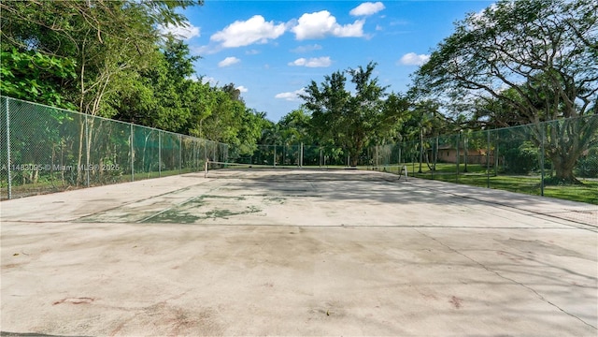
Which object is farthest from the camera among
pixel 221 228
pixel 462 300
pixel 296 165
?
pixel 296 165

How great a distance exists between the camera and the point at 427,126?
33.9m

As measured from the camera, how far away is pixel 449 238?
197 inches

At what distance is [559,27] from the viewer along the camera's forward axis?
48.8ft

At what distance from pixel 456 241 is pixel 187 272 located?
387cm

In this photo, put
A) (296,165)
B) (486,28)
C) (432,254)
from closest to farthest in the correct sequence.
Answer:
1. (432,254)
2. (486,28)
3. (296,165)

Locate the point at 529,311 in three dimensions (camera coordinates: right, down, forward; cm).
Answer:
(191, 118, 264)

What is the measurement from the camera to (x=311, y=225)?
5.82 metres

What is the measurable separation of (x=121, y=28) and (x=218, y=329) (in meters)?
6.92

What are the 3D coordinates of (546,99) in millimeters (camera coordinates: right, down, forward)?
(13537, -3762, 17422)

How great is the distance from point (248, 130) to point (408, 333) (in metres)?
38.2

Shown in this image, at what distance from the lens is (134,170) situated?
14.6 meters

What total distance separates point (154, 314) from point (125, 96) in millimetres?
16283

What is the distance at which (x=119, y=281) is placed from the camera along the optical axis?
3.12 meters

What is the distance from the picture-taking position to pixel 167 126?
70.1ft

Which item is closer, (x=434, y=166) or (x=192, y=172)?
(x=434, y=166)

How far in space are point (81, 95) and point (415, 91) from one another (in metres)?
18.2

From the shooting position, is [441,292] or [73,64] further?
[73,64]

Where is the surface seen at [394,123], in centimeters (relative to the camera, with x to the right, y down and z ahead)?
(827, -391, 2745)

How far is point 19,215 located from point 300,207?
5.72 meters

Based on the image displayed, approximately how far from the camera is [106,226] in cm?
545

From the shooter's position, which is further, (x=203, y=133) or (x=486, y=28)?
(x=203, y=133)

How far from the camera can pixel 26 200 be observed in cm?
802
